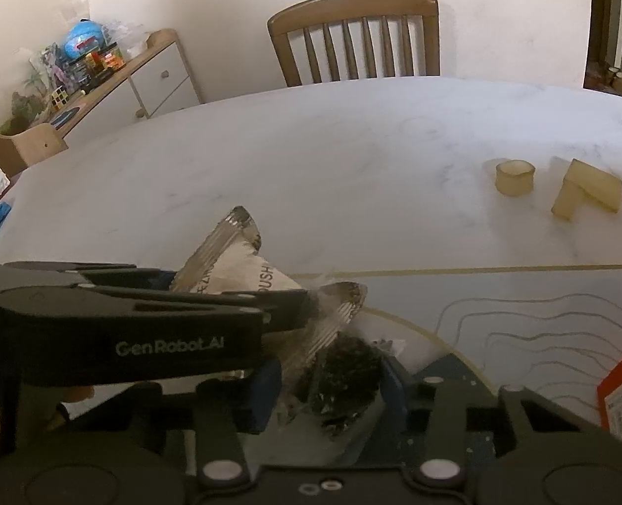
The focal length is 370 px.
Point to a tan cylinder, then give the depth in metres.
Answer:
(515, 177), 0.233 metres

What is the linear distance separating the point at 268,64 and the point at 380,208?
984mm

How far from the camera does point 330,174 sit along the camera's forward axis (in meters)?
0.299

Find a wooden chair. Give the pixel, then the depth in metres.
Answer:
(357, 5), 0.812 metres

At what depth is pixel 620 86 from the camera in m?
1.655

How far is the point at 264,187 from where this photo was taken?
309 millimetres

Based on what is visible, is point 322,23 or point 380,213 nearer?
point 380,213

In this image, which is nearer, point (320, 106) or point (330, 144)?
point (330, 144)

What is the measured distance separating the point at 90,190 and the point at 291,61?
726 mm

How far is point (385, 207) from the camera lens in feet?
0.850

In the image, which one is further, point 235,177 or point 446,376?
point 235,177

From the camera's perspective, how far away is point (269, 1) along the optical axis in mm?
887

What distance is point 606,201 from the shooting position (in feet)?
0.672

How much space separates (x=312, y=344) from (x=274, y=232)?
0.146 metres

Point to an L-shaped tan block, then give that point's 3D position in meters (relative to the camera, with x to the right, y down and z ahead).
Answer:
[588, 188], at (0.204, -0.052, 0.214)

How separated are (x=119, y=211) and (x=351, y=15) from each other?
822 millimetres

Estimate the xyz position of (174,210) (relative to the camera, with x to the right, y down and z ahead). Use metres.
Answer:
(-0.126, -0.039, 0.322)

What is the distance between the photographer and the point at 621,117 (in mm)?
282

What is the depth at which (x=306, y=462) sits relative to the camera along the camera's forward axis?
6.13 inches

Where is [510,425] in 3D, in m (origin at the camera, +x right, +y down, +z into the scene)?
(0.043, 0.037, 0.065)
